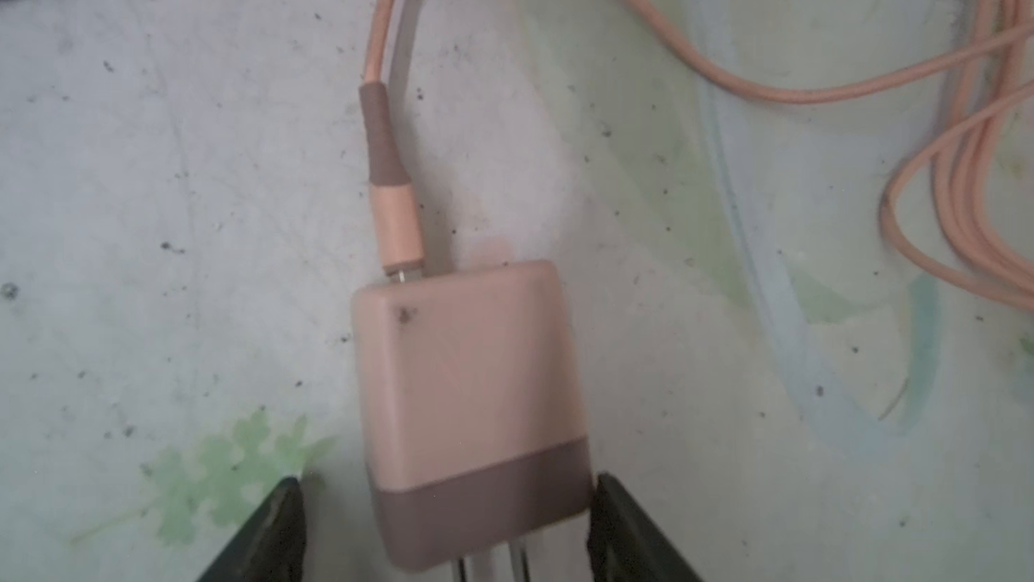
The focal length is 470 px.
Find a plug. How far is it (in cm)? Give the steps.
Location: (467, 359)
Endpoints: (367, 458), (585, 425)
Apparent size = √((585 - 367)² + (458 - 425)²) = 220 px
Real size ≈ 4.0 cm
Distance from the camera = focal length × real size / apparent size = 470 × 4.0 / 220 = 8.5 cm
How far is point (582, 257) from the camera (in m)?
0.12
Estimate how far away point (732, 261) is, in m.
0.14
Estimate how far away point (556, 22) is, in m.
0.13
